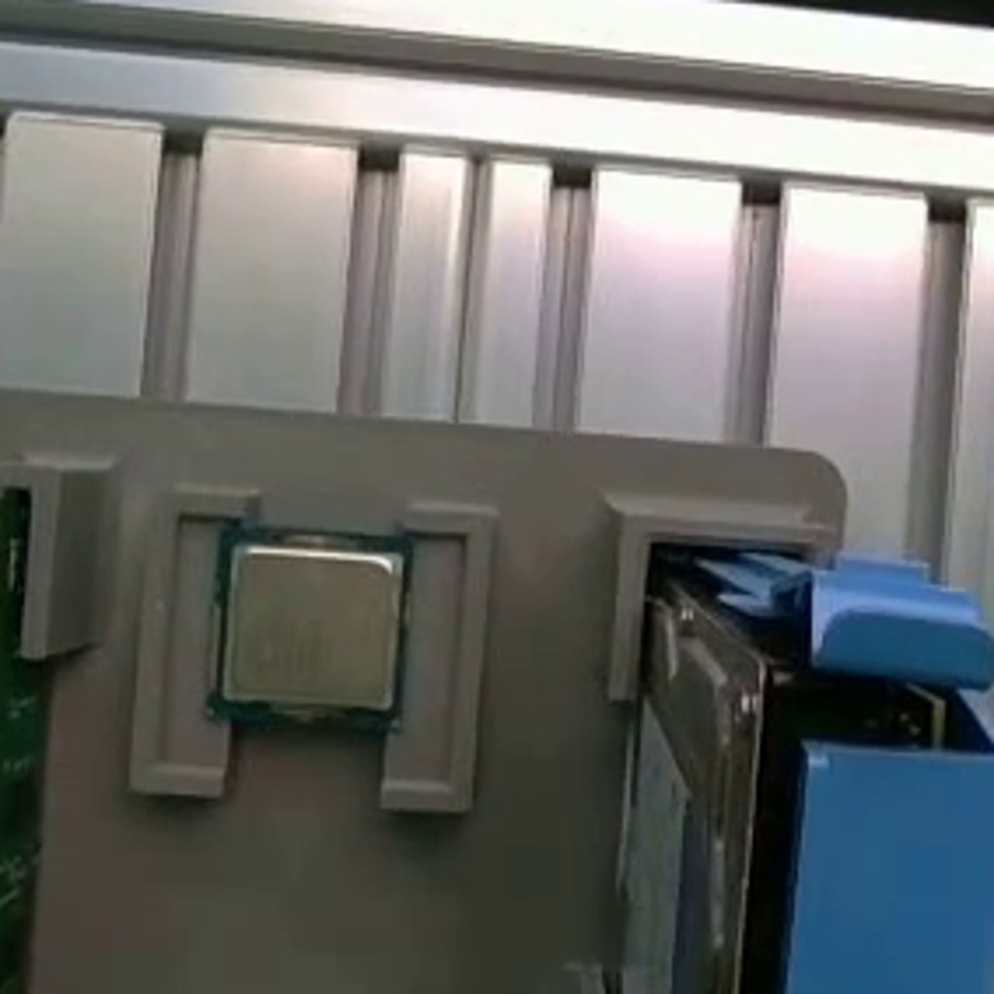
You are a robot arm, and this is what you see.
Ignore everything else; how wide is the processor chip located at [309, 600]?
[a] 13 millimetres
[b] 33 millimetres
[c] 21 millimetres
b

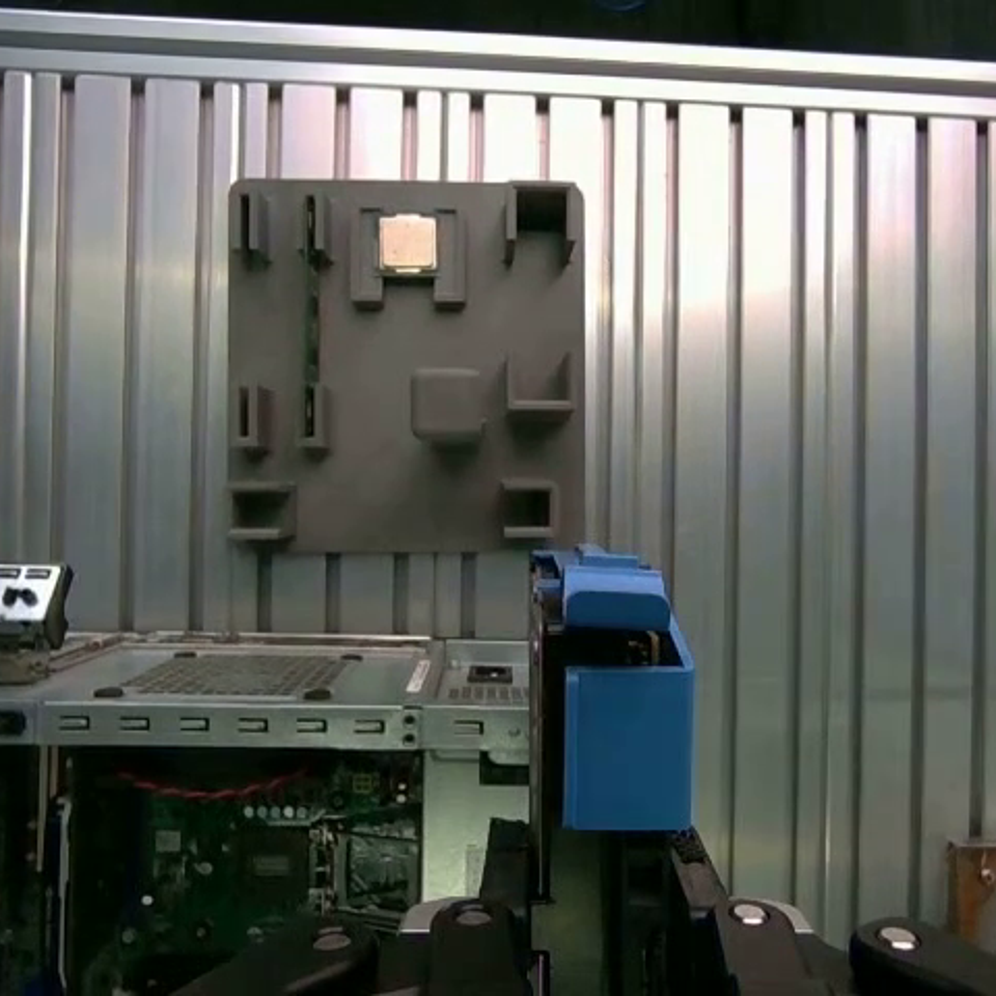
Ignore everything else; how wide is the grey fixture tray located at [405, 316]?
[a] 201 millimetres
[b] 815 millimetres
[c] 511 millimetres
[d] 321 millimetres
a

